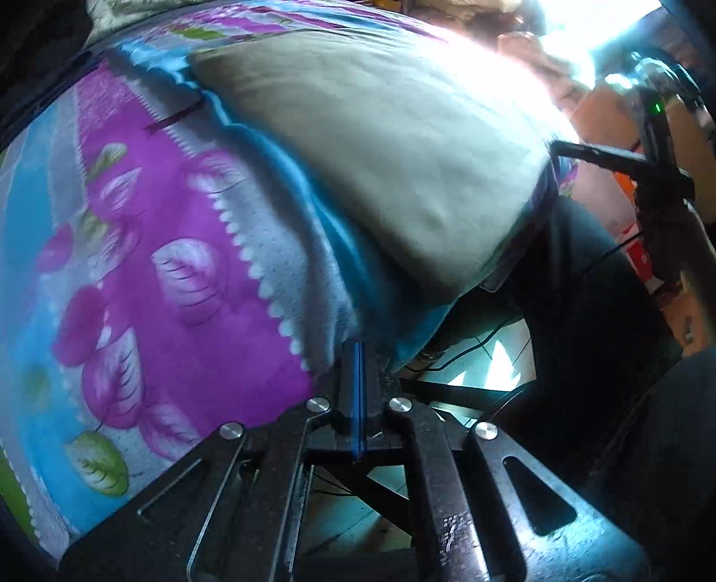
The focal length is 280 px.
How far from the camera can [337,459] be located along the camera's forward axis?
66 mm

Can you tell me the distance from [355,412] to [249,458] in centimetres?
3.4

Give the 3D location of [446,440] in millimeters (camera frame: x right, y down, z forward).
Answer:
(25, 41, 61)

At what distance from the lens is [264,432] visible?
0.068m

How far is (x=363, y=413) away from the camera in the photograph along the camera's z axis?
0.075 meters

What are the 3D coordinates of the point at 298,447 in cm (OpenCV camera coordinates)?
(-1.4, 4.1, 6.0)

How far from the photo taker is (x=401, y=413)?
0.072 meters

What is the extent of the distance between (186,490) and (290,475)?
2.8cm

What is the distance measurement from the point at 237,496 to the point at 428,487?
0.046 m

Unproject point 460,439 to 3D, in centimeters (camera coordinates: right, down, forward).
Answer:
(3.1, 4.4, 6.5)

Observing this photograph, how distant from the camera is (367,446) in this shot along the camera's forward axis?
0.219ft

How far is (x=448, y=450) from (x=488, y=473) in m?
0.013

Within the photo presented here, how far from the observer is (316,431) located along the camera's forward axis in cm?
7.1

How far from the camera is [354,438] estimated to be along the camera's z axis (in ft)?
0.227

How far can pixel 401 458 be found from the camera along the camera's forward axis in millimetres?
67

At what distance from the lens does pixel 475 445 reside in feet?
0.190
